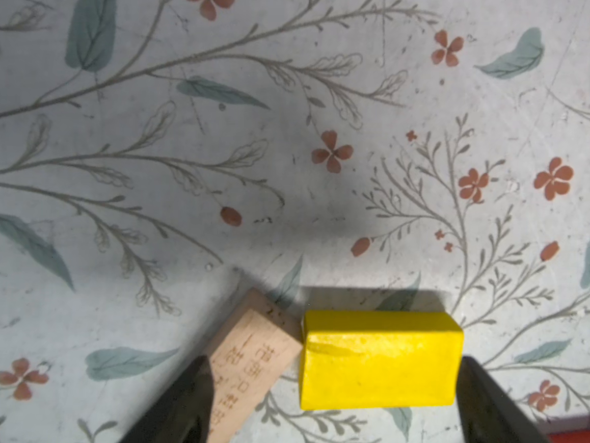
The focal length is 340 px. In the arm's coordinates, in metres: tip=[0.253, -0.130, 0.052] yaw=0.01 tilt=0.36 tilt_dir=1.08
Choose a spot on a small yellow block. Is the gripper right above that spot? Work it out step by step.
Small yellow block: at (379, 360)
Where the gripper would land: (317, 317)
Offset right in the image ≈ 0.022 m
Offset up in the image ≈ -0.015 m
Image right, in the arm's axes = (cos(yaw), sin(yaw)) = (cos(0.01), sin(0.01)) = (1.000, 0.010)
Image up, in the arm's axes = (-sin(yaw), cos(yaw)) = (-0.010, 1.000)
Move = offset right × image right + offset up × image up = 0.022 × (1.000, 0.010) + (-0.015) × (-0.010, 1.000) = (0.022, -0.015) m
New position = tip + move = (0.253, -0.130) + (0.022, -0.015) = (0.275, -0.145) m
Length of the move = √(0.022² + (-0.015)²) = 0.027 m
Lined up (within 0.02 m)? 0.027 ≥ 0.02, so no
